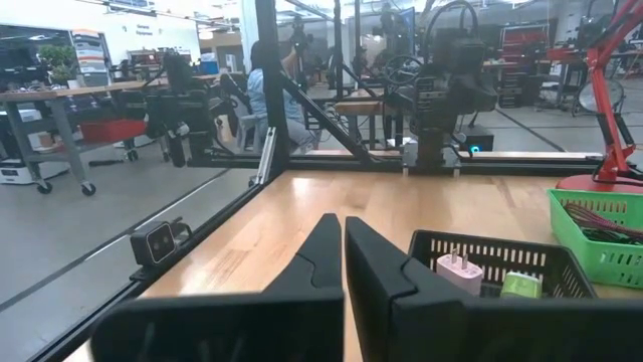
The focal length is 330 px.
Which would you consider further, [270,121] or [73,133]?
[73,133]

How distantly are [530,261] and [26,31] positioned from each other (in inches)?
172.30

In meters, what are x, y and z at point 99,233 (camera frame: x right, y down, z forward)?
(-1.545, 0.371, 2.276)

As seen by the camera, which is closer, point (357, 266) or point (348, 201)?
point (357, 266)

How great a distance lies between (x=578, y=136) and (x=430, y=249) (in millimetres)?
3874

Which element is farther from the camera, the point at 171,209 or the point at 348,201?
the point at 171,209

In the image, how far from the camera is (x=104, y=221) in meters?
2.454

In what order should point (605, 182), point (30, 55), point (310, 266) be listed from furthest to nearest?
point (30, 55) > point (605, 182) > point (310, 266)

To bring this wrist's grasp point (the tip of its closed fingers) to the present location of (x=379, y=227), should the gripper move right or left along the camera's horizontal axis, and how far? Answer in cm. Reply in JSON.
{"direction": "right", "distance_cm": 8.1}

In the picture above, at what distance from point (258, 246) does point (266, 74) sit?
1.448 feet

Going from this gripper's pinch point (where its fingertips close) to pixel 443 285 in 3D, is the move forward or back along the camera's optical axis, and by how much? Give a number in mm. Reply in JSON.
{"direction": "back", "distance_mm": 46}

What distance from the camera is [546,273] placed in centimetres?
33.8

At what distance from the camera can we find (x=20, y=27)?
3.076m

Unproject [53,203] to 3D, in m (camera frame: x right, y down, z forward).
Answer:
(-2.389, 0.204, 2.905)

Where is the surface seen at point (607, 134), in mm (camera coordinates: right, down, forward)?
(476, -77, 538)

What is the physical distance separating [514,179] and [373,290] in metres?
0.712

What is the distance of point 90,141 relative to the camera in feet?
11.264

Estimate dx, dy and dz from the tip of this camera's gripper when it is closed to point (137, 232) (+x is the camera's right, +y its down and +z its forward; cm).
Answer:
(-24.7, 4.8, 31.0)

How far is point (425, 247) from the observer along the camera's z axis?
0.374 meters

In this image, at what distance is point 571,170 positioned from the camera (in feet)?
2.173

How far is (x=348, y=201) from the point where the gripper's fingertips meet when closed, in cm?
51.0

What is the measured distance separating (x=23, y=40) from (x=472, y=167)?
4045mm

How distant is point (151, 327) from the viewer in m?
0.035

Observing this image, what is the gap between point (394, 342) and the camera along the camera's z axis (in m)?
0.062

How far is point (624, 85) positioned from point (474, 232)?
4.584 m

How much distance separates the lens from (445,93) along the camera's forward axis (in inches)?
21.70

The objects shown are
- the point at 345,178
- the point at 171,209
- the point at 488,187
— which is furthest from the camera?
the point at 171,209
